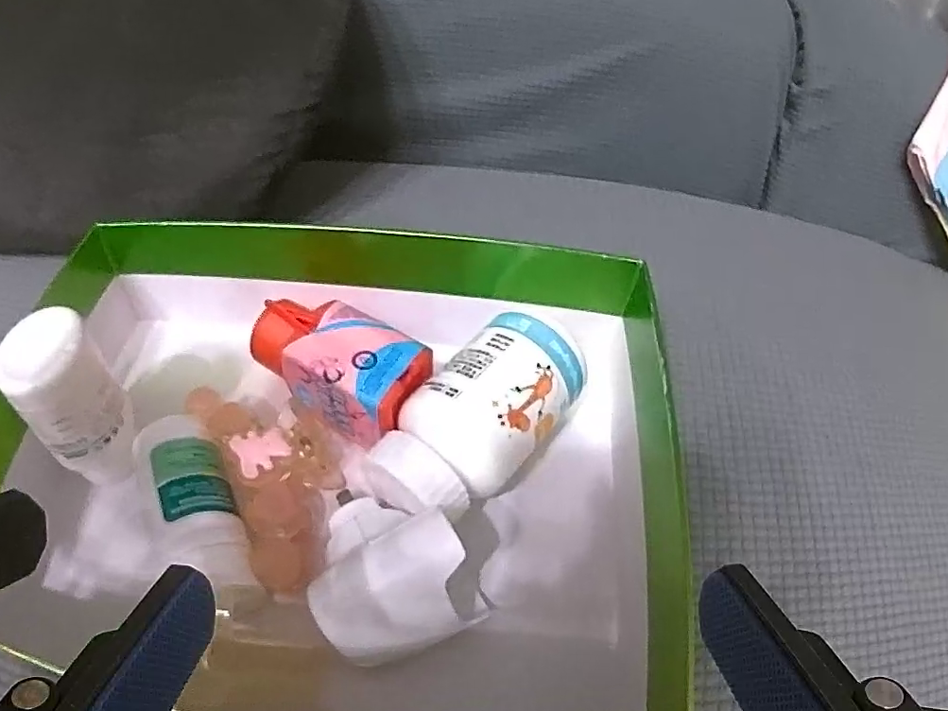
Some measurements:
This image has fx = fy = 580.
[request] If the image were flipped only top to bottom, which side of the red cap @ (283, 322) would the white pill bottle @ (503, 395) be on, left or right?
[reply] Right
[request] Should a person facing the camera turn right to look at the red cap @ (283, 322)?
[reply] Yes
